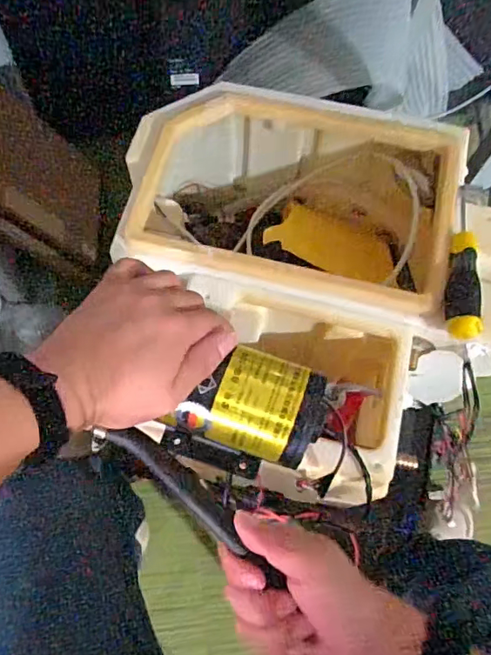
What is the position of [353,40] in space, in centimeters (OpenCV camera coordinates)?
(20.8, -55.3, 103.1)

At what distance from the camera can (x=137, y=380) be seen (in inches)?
12.45

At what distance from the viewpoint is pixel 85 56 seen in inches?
45.18

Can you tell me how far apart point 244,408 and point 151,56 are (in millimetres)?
1061

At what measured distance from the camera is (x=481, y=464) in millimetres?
1262

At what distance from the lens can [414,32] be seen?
107.1 centimetres

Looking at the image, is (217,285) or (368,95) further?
(368,95)

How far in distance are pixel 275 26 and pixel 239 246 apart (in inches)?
25.18

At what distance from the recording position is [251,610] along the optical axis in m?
0.320

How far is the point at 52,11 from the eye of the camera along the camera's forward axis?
1.080 meters

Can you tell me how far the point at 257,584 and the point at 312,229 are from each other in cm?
45.7

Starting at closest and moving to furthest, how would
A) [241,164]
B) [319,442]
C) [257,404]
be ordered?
[257,404]
[319,442]
[241,164]

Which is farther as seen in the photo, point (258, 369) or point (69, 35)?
point (69, 35)

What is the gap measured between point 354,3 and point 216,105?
62.9cm

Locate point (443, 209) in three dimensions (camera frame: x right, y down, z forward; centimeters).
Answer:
(18.8, -11.2, 50.4)

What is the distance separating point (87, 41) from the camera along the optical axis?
3.704 feet

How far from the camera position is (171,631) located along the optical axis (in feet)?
3.052

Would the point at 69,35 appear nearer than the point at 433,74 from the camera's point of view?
Yes

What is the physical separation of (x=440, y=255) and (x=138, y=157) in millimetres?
311

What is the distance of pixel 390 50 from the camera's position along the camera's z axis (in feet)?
3.522

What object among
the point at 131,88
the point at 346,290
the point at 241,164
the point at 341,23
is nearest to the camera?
the point at 346,290

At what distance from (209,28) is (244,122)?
2.031 feet

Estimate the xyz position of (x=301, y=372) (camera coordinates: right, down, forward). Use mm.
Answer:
(39, 32, 360)
